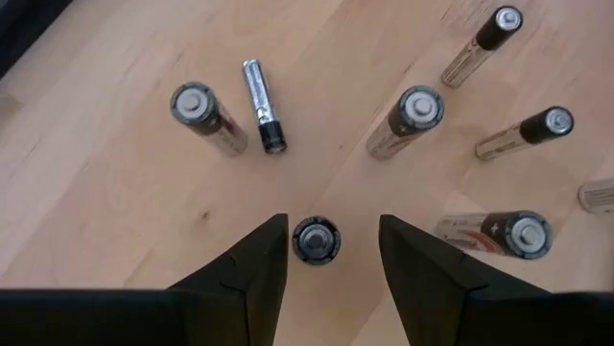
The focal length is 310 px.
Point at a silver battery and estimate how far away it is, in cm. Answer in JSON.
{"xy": [596, 193], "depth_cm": 12.9}
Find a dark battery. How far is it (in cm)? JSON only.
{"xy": [549, 125], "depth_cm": 9.7}
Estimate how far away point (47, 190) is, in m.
0.139
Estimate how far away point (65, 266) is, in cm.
13.3
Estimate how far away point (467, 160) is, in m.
0.138
